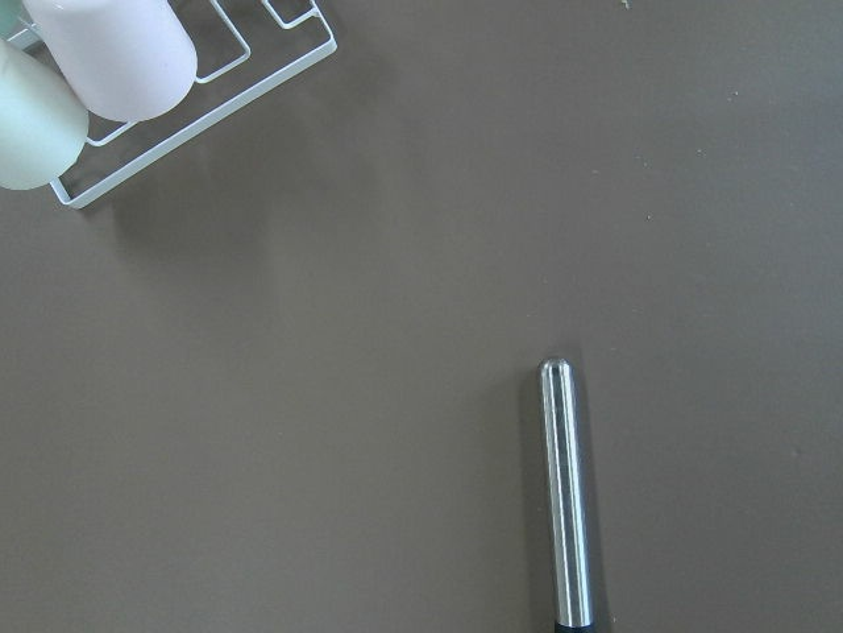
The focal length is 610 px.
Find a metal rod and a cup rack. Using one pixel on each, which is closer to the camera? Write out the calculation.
Metal rod: pixel (574, 613), depth: about 39.9 cm
Cup rack: pixel (100, 178), depth: about 45.2 cm
Compare the depths: 39.9 < 45.2
Closer to the camera: metal rod
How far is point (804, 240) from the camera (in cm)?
42.5
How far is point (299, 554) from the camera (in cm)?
43.0
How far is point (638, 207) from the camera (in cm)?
43.2
